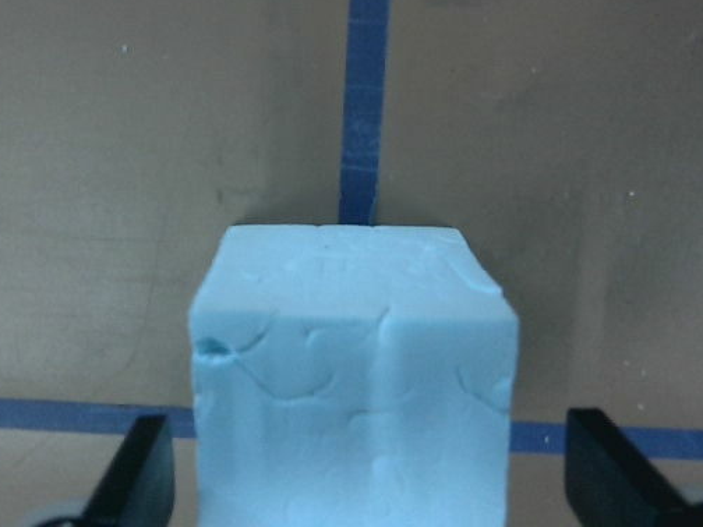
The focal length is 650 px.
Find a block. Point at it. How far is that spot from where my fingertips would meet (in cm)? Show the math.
Where the fingertips would meet: at (364, 425), depth ≈ 16.0 cm
Block: at (356, 349), depth ≈ 11.8 cm
Ahead = object depth − fingertip depth = 11.8 − 16.0 = -4.2 cm
Right of the fingertips ≈ -0.5 cm
Down from the fingertips ≈ -2.9 cm
Straight-line distance = √(ahead² + right² + down²) = √((-4.2)² + (-0.5)² + (-2.9)²) = 5.1 cm
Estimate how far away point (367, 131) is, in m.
0.167
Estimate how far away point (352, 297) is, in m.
0.124
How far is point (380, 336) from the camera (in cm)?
11.7
